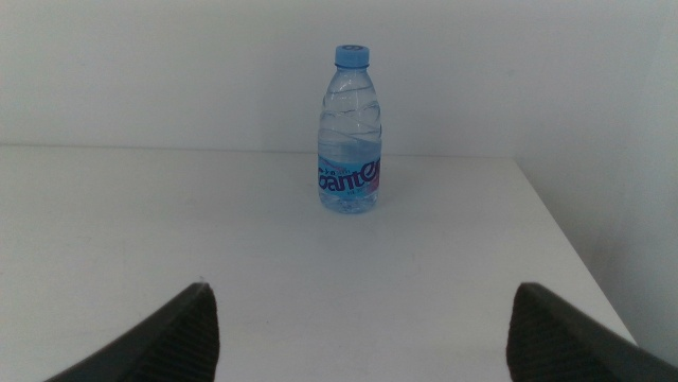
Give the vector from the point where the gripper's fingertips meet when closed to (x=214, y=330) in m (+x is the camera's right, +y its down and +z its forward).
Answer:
(-0.036, 0.001, -0.002)

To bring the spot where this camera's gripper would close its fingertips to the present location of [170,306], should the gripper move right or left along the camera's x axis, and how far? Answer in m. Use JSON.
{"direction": "left", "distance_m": 0.042}

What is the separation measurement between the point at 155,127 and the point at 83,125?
0.10 metres

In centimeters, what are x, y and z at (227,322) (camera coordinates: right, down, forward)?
(-7.9, 9.7, 36.4)

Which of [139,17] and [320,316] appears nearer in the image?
[320,316]

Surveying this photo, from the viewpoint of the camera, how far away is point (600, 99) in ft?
1.98

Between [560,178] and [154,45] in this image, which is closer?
[154,45]

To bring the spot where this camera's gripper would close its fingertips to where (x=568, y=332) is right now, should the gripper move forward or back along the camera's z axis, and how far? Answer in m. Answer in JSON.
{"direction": "back", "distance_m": 0.029}

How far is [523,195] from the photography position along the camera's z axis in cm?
56.2

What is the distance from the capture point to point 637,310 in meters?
0.59

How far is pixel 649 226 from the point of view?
0.57 meters

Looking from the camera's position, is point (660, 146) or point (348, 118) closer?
point (348, 118)

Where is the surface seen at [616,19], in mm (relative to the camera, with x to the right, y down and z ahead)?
(329, -201, 556)

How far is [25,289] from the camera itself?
15.33 inches

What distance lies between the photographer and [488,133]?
63.1cm

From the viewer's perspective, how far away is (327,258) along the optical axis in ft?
1.45

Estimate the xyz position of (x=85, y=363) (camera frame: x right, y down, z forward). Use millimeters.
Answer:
(-42, 29, 81)

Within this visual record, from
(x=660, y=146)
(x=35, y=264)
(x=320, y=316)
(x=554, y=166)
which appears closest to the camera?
(x=320, y=316)

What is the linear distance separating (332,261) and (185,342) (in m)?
0.34

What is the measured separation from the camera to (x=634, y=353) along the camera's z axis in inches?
3.23

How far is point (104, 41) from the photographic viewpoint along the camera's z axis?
0.59 metres

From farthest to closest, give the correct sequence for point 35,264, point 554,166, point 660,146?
point 554,166 > point 660,146 > point 35,264

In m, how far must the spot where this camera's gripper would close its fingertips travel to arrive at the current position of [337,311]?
0.27

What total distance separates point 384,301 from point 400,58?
1.062ft

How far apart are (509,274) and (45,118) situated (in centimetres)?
60.5

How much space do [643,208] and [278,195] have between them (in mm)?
442

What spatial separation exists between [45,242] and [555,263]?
0.47 meters
